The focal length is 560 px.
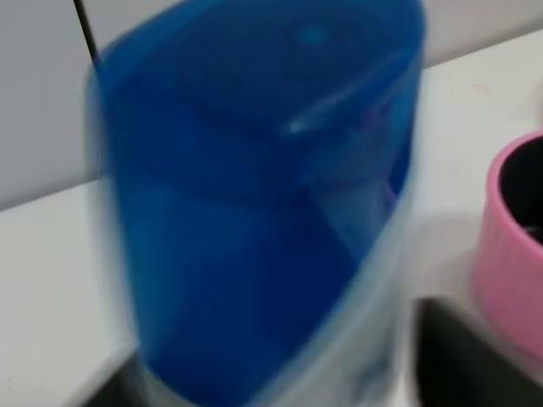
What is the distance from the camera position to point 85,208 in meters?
0.279

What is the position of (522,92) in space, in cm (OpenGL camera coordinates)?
(17.3, 7.6, -39.0)

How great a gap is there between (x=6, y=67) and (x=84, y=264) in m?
0.097

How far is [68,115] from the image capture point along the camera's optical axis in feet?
0.953

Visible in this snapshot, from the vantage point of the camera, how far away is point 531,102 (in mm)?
381

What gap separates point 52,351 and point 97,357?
0.66 inches

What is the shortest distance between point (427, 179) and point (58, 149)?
196 mm

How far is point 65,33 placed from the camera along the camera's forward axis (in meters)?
0.269

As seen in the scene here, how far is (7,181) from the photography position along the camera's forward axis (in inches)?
11.24

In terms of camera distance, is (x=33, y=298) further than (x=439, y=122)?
No

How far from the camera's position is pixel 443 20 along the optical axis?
0.404 meters

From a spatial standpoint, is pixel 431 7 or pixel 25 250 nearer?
pixel 25 250

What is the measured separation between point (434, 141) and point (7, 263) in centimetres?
24.0

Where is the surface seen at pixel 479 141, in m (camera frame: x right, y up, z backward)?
(0.126, 0.038, -0.344)

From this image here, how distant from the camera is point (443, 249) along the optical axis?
0.266 m

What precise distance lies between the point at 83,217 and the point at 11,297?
2.13 inches

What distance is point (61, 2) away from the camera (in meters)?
0.261

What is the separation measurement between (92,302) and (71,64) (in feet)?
0.390

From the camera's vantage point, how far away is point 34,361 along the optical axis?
0.685 feet

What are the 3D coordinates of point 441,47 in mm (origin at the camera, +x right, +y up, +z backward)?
(124, 114, -415)

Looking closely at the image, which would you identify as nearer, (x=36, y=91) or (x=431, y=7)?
(x=36, y=91)
